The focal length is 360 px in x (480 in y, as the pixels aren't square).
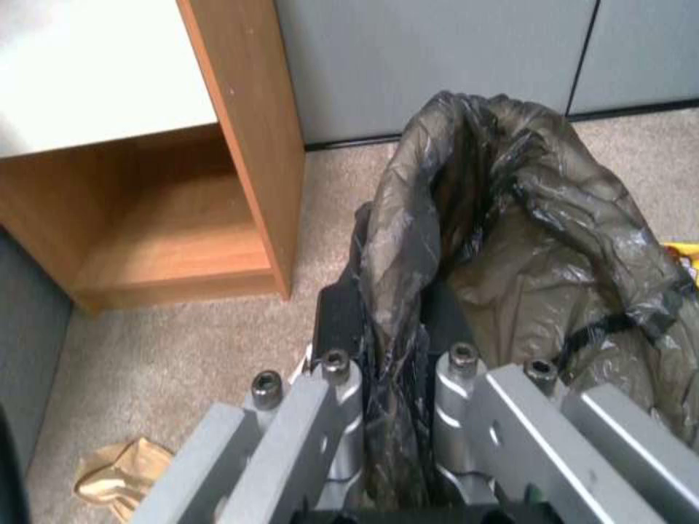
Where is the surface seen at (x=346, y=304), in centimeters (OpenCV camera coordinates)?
(0.0, 1.0, 12.4)

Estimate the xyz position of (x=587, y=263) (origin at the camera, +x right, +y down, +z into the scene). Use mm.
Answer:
(128, -1, 189)

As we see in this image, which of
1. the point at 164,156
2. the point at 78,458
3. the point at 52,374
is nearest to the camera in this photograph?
the point at 78,458

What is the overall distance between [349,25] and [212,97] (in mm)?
357

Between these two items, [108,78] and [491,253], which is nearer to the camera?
[491,253]

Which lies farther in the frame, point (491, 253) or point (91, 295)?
point (91, 295)

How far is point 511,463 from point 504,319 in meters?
0.128

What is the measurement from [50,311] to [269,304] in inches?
15.70

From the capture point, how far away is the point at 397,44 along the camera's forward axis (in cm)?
68.3

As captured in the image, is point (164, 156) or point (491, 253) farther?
point (164, 156)

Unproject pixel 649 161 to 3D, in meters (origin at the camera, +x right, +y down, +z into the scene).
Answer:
(0.576, -0.149, 0.673)

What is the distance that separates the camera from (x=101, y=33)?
37.0 cm

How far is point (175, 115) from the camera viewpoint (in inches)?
16.72

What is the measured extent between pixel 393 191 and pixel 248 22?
1.566 ft

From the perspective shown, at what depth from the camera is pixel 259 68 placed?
548 mm

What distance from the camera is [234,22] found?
1.517 feet

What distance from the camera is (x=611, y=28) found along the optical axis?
63.9 centimetres

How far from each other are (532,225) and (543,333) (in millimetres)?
45

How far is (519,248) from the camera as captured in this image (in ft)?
0.661

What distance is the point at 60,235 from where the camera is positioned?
2.031 ft

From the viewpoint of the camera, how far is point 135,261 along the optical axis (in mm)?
649

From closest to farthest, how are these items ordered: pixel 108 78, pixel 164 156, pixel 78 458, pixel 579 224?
pixel 579 224 → pixel 108 78 → pixel 78 458 → pixel 164 156

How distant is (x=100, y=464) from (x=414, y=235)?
602 millimetres
